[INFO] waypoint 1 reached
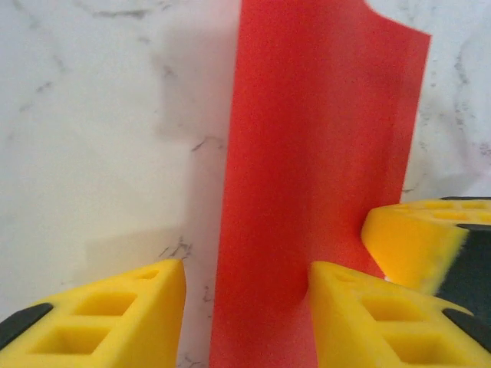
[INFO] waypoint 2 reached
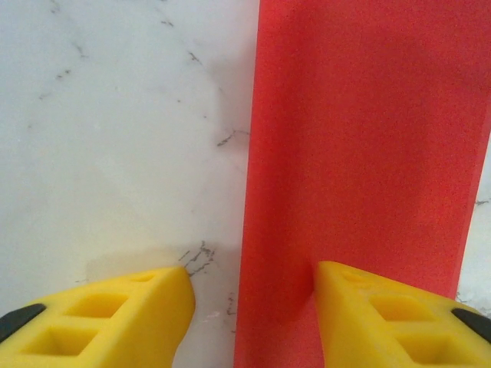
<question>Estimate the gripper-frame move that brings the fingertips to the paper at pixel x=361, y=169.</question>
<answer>0.035 metres right; 0.030 metres up; 0.017 metres forward</answer>
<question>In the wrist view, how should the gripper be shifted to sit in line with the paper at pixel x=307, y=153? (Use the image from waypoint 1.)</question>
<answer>0.021 metres right; 0.029 metres up</answer>
